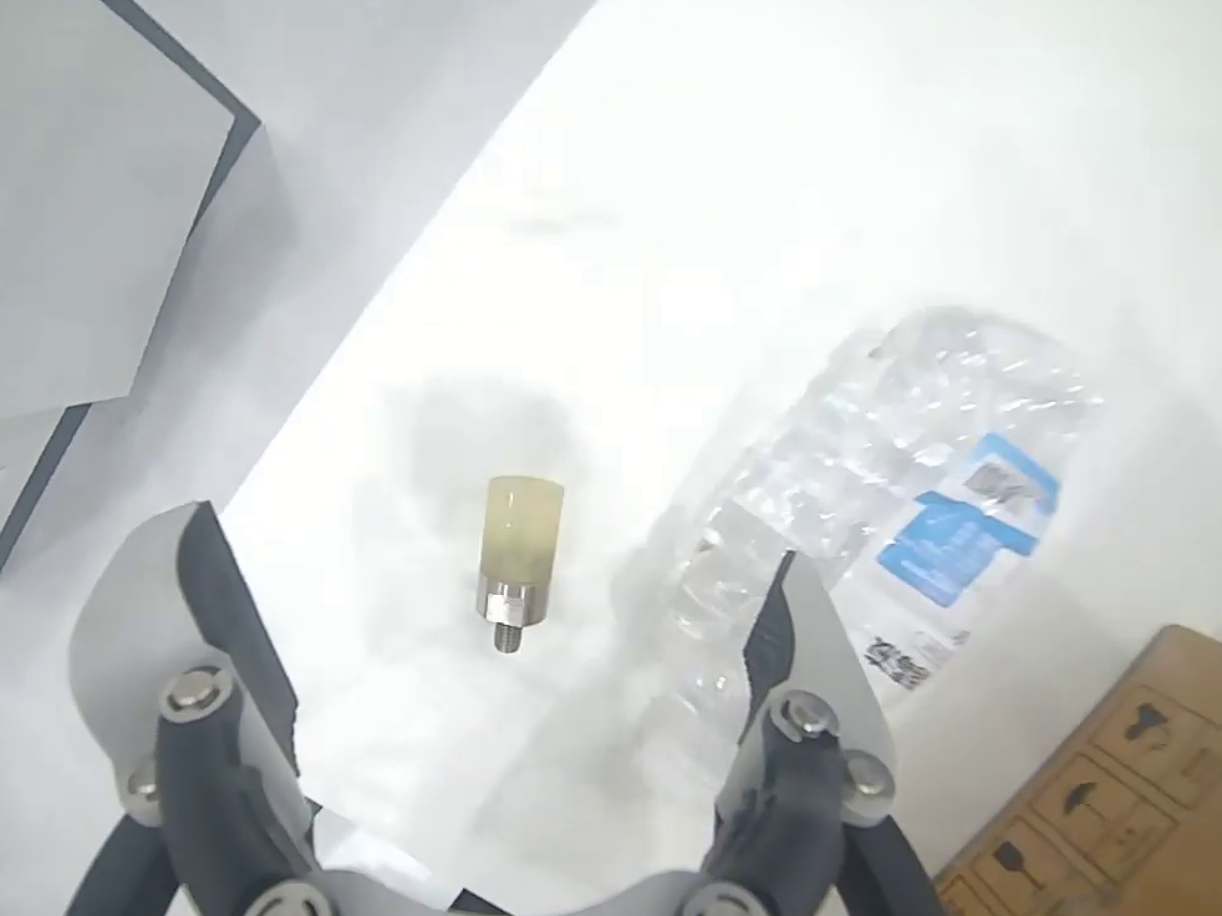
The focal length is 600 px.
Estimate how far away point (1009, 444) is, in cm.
14.9
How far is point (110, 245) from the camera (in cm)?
55.2
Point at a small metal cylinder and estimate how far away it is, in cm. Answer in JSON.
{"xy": [520, 505], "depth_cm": 18.7}
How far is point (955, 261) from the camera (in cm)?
19.3
